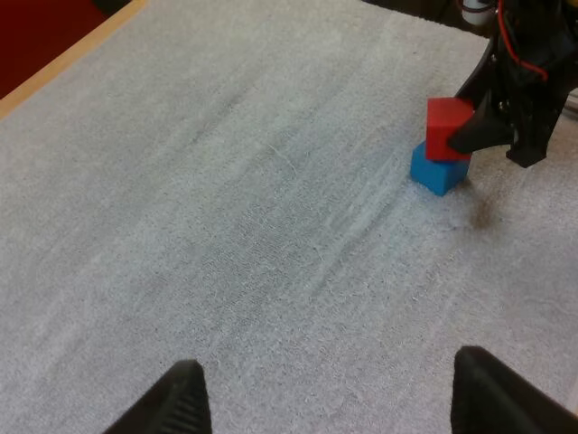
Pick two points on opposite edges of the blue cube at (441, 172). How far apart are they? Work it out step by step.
Actual size ≈ 5.0 cm
Edges: (412, 160), (460, 181)
Size in pixels = sqrt((460 - 412)^2 + (181 - 160)^2) = 52 px
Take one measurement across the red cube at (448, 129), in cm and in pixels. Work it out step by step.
Actual size ≈ 5.4 cm
Edges: (448, 160), (450, 97)
Size in pixels = sqrt((450 - 448)^2 + (160 - 97)^2) = 63 px
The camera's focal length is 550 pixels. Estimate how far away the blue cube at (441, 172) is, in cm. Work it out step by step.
Distance = focal length * actual size / size in pixels = 550 * 5.0 / 52 = 52.9 cm
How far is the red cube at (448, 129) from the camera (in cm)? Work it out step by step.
Distance = focal length * actual size / size in pixels = 550 * 5.4 / 63 = 47.1 cm
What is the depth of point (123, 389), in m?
0.45
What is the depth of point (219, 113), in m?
0.62
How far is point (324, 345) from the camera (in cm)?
45.2
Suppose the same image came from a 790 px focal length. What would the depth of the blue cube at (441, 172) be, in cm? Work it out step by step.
Distance = focal length * actual size / size in pixels = 790 * 5.0 / 52 = 76.0 cm
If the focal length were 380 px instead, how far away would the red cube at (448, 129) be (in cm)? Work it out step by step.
Distance = focal length * actual size / size in pixels = 380 * 5.4 / 63 = 32.6 cm
